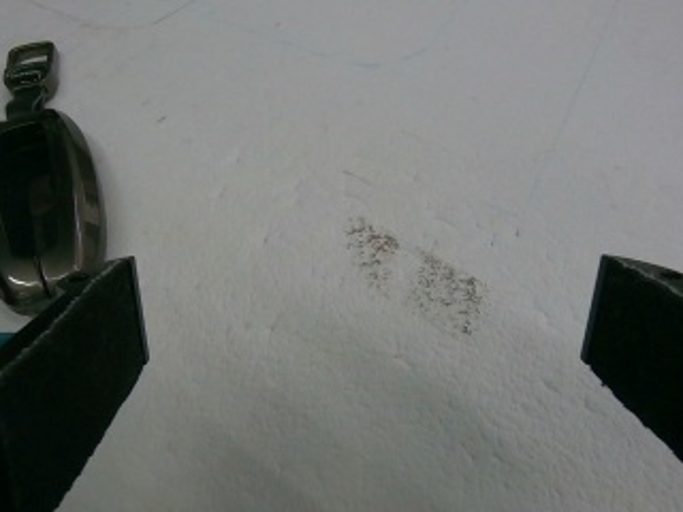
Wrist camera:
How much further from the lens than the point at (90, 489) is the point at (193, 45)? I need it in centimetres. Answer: about 11.2 cm
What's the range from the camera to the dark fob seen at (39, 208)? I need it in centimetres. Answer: about 14.4 cm
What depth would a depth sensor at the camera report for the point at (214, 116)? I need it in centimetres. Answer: about 19.4 cm
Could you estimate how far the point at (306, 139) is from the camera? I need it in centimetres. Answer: about 18.8 cm
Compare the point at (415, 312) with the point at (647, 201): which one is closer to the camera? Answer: the point at (415, 312)
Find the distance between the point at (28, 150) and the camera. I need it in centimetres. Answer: about 15.7 cm
